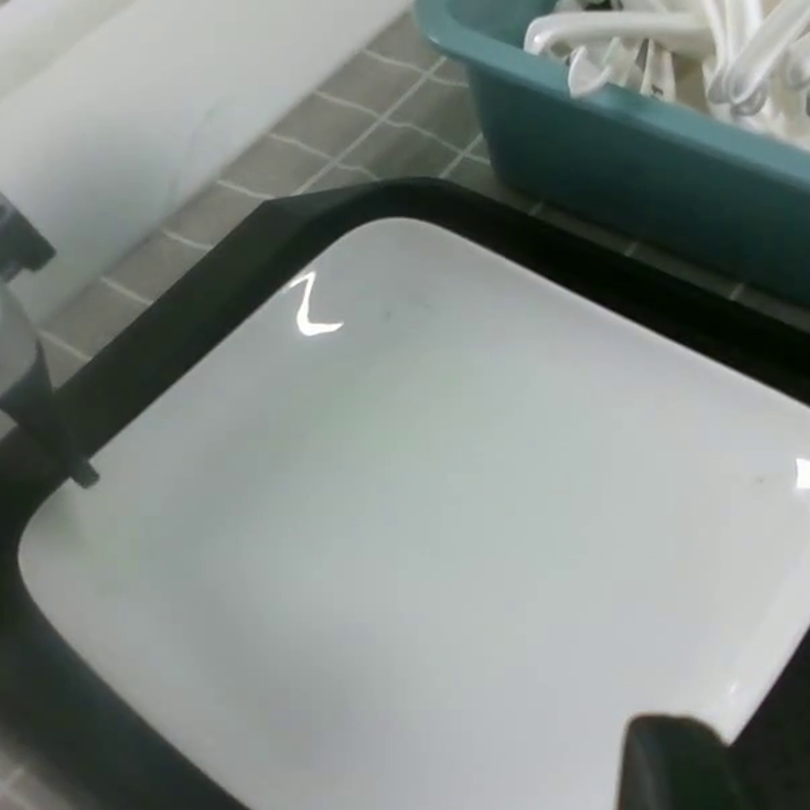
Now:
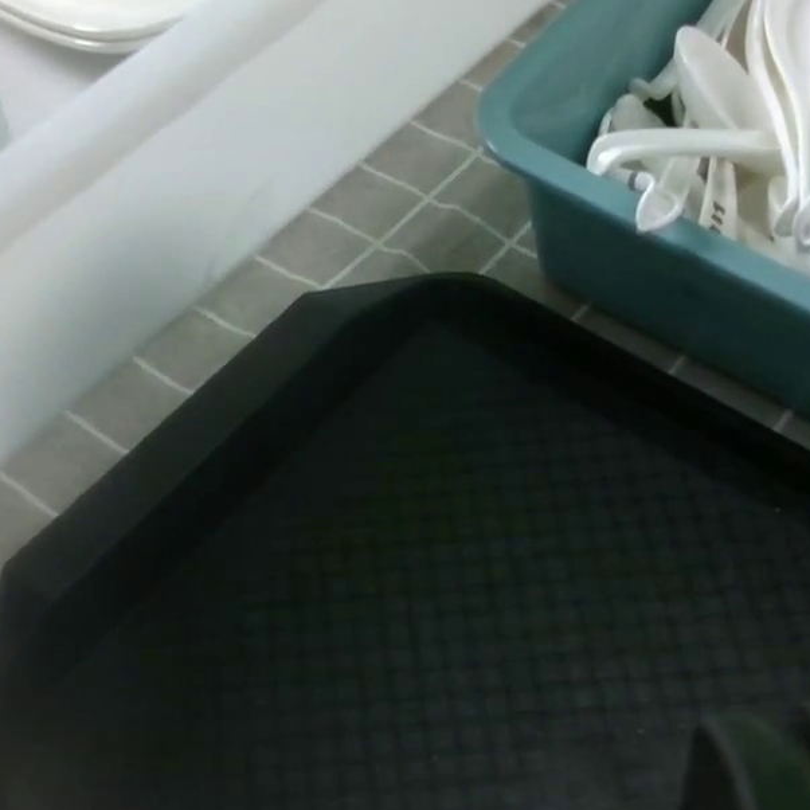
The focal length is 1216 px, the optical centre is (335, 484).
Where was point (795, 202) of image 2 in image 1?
[724, 66]
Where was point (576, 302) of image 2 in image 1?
[531, 200]
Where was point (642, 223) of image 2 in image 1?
[574, 89]
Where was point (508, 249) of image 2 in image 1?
[462, 158]
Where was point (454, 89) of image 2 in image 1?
[404, 18]
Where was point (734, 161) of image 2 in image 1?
[670, 49]
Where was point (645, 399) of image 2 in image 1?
[599, 281]
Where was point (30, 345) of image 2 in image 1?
out of view
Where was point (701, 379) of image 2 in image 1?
[655, 261]
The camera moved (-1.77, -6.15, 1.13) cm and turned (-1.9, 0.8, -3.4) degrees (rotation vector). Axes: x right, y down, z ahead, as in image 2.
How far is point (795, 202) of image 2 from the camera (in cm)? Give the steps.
In image 1: (724, 66)
Lens distortion: small
Corrected for the turn = (724, 66) rotated by (1.9, -0.8, 3.4) degrees = (735, 46)
Disparity in y = 46 - 202 = -156 px
Pixels from centre = 46 - 484 = -438 px
Depth = (focal length * move down - pixels from centre * move ahead) / disparity = (1216 * (-6.15) - (-438) * 1.13) / (-156) = (-7478.4 - (-494.94)) / (-156) = -6983.46 / (-156) = 44.8 cm
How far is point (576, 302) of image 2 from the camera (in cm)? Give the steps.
In image 1: (531, 200)
Lens distortion: small
Corrected for the turn = (531, 200) rotated by (1.9, -0.8, 3.4) degrees = (533, 170)
Disparity in y = 170 - 302 = -132 px
Pixels from centre = 170 - 484 = -314 px
Depth = (focal length * move down - pixels from centre * move ahead) / disparity = (1216 * (-6.15) - (-314) * 1.13) / (-132) = (-7478.4 - (-354.82)) / (-132) = -7123.58 / (-132) = 54.0 cm
